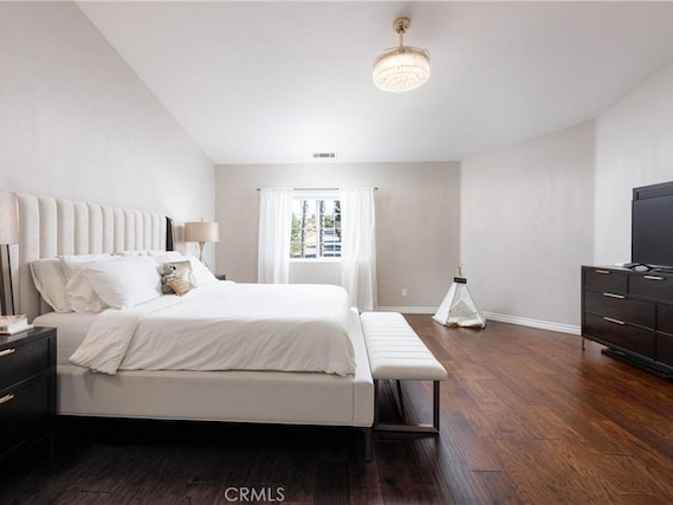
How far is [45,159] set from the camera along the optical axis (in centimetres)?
208

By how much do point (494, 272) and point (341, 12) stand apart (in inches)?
149

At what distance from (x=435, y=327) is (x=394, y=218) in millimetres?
1766

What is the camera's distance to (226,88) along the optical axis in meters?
3.22

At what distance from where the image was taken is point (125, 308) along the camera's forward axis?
72.1 inches

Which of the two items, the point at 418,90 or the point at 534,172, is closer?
the point at 418,90

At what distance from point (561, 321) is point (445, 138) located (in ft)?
8.93

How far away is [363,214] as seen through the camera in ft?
15.9

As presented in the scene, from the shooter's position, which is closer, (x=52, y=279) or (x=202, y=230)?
(x=52, y=279)

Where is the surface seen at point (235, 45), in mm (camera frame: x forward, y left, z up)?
(2683, 886, 1811)

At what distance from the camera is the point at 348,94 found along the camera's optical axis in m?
3.29

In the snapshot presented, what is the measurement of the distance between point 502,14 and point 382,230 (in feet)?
9.74

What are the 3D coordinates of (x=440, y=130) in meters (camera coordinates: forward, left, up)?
(4.05, -1.33, 1.57)

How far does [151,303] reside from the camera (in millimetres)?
2028

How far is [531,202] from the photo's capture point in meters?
4.18

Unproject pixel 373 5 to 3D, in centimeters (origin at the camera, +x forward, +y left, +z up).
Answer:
(235, -27, 187)

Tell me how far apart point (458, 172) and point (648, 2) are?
267cm

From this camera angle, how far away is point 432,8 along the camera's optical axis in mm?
2356

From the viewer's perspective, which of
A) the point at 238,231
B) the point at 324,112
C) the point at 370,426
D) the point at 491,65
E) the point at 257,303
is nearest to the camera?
the point at 370,426

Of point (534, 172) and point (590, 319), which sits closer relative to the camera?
point (590, 319)

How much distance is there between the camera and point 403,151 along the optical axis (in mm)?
4603

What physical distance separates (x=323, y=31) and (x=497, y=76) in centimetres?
173

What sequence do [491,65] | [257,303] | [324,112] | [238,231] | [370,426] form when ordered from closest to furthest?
[370,426] → [257,303] → [491,65] → [324,112] → [238,231]
